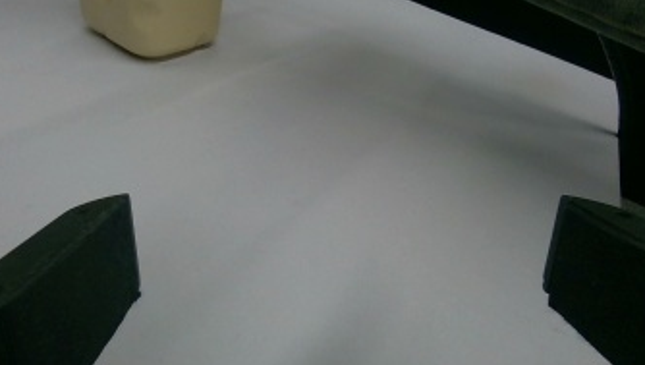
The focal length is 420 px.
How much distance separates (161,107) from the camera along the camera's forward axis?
0.845 ft

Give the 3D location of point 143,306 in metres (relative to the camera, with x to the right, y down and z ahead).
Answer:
(-0.069, 0.048, 0.158)

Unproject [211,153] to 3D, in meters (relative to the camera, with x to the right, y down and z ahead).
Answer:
(-0.064, -0.017, 0.236)

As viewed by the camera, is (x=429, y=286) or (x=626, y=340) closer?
(x=626, y=340)

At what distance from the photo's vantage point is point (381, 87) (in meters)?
0.356

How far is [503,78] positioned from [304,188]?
0.309 m

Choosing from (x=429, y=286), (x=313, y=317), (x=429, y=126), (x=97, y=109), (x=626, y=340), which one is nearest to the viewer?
(x=626, y=340)

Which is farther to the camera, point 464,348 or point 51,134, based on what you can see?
point 51,134

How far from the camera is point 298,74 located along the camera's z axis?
0.337 m

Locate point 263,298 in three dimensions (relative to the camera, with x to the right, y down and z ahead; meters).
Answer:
(-0.025, 0.049, 0.175)

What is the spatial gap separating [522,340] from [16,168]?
0.249 metres

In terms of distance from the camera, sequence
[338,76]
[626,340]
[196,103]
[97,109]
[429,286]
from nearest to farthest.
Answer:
[626,340], [429,286], [97,109], [196,103], [338,76]

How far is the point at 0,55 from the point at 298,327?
0.257 m

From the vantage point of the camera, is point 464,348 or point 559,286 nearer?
point 559,286

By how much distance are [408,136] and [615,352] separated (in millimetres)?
237

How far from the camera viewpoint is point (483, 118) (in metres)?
0.360

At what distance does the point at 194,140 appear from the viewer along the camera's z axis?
24.1 centimetres

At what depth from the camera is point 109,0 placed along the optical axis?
26.9 cm

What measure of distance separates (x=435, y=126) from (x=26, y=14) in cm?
32.2

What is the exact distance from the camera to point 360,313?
18.2 cm

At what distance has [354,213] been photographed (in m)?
0.229

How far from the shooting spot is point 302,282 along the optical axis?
0.609 feet

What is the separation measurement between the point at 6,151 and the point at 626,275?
245 mm
